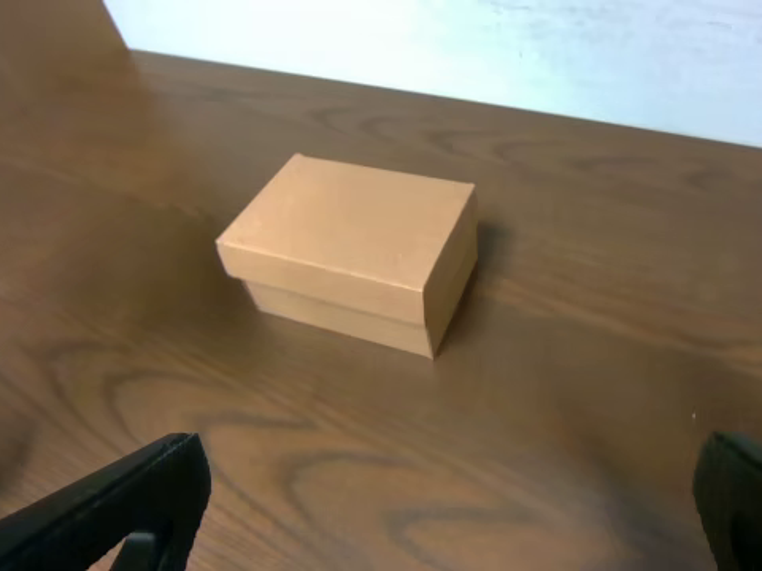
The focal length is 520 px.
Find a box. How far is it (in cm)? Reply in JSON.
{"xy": [348, 246], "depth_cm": 43.1}
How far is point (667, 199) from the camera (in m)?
0.593
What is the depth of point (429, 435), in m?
0.422
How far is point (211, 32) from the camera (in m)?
0.891
